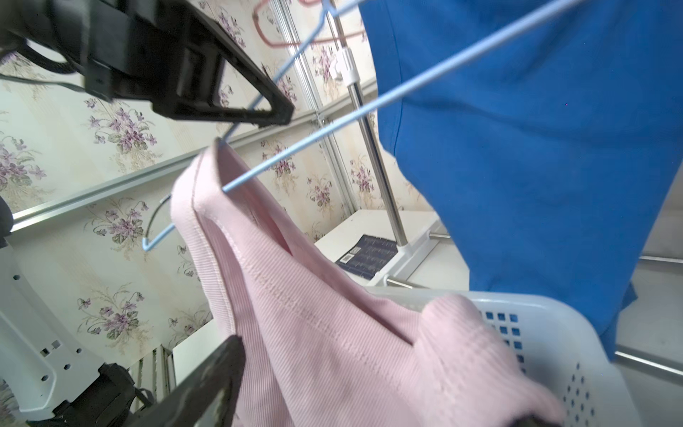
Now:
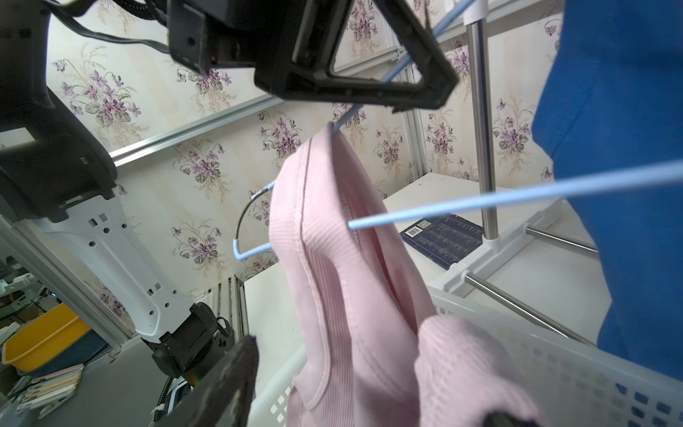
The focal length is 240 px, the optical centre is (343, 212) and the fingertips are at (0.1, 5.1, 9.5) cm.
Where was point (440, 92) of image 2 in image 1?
[283, 114]
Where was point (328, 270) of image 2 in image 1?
[218, 233]
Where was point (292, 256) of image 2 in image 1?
[188, 226]
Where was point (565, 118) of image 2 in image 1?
[392, 132]
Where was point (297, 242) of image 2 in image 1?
[190, 211]
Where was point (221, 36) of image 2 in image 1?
[123, 80]
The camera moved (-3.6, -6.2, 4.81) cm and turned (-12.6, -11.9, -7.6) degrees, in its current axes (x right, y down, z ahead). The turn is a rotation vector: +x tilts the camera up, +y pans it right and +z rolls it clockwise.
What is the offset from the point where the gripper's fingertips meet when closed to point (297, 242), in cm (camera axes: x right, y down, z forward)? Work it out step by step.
Same point in image 1: (190, 211)
Lens distortion: small
With the camera's turn undone = (190, 211) rotated by (12.6, 11.9, 7.6) degrees = (254, 144)
Disparity in y = 144 - 242 = -98 px
Pixels from centre = 144 - 212 = -68 px
Depth = (focal length * move down - pixels from centre * move ahead) / disparity = (240 * (-6.2) - (-68) * 4.81) / (-98) = (-1488 - (-327.08)) / (-98) = -1160.92 / (-98) = 11.8 cm
Right of the camera = (x - centre x) * depth / focal length = (297 - 343) * 11.8 / 240 = -2.3 cm
Down from the camera = (y - centre y) * depth / focal length = (242 - 212) * 11.8 / 240 = 1.5 cm
Offset = (right, down, depth) - fingertips = (-2.3, 1.5, 11.8) - (0.1, 5.1, 9.5) = (-2.4, -3.6, 2.3) cm
Would the fingertips close on that exact spot? no
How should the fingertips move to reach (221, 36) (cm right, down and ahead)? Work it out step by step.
Same point in image 1: (123, 80)
Lens distortion: small, but non-square pixels can throw off triangulation
Depth: about 8.6 cm
Right of the camera: about -4.4 cm
Down from the camera: about -5.9 cm
Offset = (right, down, depth) - fingertips = (-4.4, -5.9, 8.6) - (0.1, 5.1, 9.5) = (-4.5, -11.0, -0.9) cm
Would the fingertips close on that exact spot? no
